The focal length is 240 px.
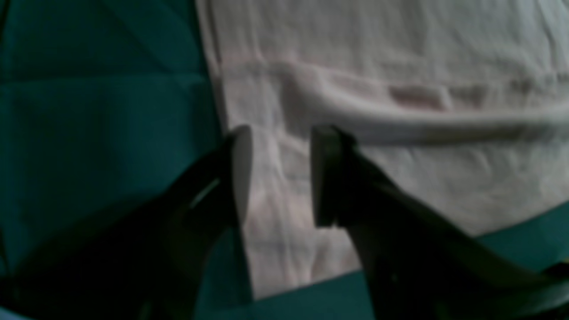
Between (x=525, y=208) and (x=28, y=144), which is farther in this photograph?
(x=525, y=208)

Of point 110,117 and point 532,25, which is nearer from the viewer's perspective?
point 110,117

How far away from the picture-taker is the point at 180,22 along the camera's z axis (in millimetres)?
149

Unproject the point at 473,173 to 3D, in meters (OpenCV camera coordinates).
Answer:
(0.138, 0.008, 0.180)

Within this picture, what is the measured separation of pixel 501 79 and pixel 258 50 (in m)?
0.19

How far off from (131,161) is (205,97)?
0.06m

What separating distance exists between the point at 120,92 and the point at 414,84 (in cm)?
19.3

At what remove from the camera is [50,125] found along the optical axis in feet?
0.44

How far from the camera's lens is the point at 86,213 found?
13.7 centimetres

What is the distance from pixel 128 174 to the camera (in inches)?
5.57

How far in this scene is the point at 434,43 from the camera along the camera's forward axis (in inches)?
6.99

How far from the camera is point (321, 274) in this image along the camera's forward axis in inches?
6.05

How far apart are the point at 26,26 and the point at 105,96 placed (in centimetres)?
5.8

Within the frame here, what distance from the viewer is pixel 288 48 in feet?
0.52

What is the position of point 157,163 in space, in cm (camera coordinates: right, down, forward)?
(-7.9, 0.0, 14.4)

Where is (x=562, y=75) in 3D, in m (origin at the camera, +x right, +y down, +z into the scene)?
(0.227, -0.072, 0.194)

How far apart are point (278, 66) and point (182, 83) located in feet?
0.20

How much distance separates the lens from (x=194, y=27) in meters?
0.15

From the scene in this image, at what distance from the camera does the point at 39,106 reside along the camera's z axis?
0.13 metres

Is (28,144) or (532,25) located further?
(532,25)
